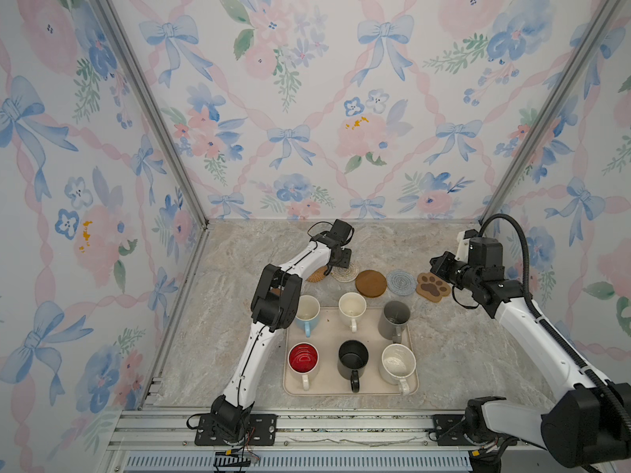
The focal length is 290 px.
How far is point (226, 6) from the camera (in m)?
0.724
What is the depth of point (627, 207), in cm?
66.7
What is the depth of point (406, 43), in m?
0.786
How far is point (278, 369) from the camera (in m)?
0.854
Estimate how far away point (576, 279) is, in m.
0.809
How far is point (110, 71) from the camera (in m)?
0.741
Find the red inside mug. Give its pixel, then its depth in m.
(303, 357), 0.849 m
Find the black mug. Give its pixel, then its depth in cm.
(352, 359), 86.0 cm
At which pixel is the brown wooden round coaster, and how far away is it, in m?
(370, 283), 1.042 m
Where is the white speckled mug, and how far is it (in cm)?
(398, 362), 85.2 cm
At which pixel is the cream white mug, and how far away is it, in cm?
(351, 305), 92.8 cm
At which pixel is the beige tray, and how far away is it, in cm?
(327, 382), 83.3 cm
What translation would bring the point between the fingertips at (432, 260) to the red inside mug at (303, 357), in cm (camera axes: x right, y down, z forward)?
-36.7, 28.0, 0.9
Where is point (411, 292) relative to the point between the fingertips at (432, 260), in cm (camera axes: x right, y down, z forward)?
-0.9, 11.5, 17.7
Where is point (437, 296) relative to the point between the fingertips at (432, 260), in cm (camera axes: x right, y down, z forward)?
7.6, 12.7, 16.3
